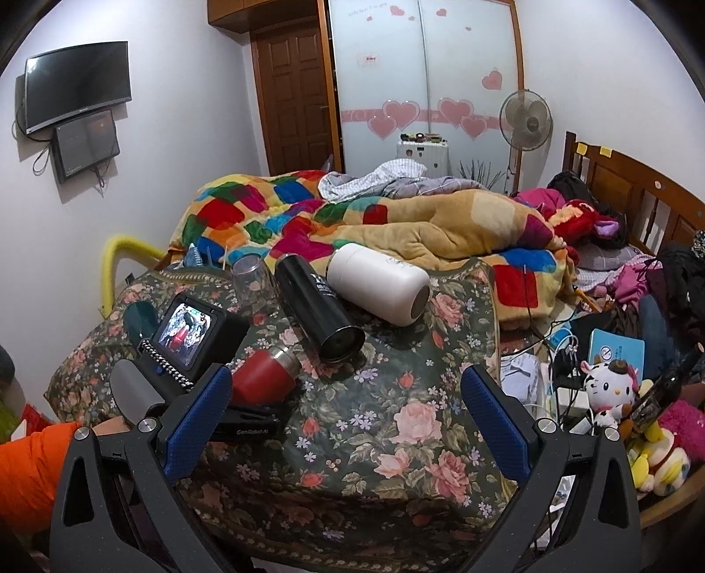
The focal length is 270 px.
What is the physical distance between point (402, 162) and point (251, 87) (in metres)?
2.391

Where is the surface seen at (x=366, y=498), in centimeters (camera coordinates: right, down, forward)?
(2.3, 20.7, 21.5)

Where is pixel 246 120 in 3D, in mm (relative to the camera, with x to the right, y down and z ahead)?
(-1037, -1829, 2366)

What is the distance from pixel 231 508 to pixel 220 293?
394 mm

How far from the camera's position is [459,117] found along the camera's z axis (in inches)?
65.85

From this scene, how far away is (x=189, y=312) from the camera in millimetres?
201

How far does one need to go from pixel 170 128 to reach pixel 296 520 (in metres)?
2.172

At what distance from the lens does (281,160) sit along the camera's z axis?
9.003 feet

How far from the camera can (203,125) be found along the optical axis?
1729 millimetres

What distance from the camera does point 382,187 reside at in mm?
888

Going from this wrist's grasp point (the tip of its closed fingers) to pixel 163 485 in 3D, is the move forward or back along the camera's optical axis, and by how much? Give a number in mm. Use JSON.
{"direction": "back", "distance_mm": 84}

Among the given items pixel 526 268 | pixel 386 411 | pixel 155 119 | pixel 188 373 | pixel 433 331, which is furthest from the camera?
pixel 155 119

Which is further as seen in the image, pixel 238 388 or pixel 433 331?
pixel 433 331

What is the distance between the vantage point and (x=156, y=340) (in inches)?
7.58

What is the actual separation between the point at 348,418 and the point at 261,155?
3116 mm

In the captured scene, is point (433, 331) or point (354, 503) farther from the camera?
point (433, 331)

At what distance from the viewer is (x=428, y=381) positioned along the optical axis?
0.309 meters

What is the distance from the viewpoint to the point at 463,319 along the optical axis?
424 millimetres

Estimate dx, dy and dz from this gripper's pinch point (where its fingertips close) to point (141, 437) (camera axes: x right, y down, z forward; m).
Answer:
(-0.067, 0.011, -0.069)

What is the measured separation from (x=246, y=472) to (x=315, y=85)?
2.990 meters

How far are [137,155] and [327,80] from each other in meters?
1.484

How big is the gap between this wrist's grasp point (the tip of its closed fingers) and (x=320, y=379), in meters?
0.216

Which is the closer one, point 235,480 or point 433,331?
point 235,480

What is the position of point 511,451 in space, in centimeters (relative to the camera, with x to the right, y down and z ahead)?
(5.7, 5.4, 6.7)

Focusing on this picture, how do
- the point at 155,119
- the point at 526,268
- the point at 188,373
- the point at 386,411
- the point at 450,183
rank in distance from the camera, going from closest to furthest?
the point at 188,373 < the point at 386,411 < the point at 526,268 < the point at 450,183 < the point at 155,119

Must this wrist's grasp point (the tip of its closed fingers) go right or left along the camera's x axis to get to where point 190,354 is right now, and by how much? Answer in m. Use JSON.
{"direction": "left", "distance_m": 0.115}

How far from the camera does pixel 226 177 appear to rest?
1085 millimetres
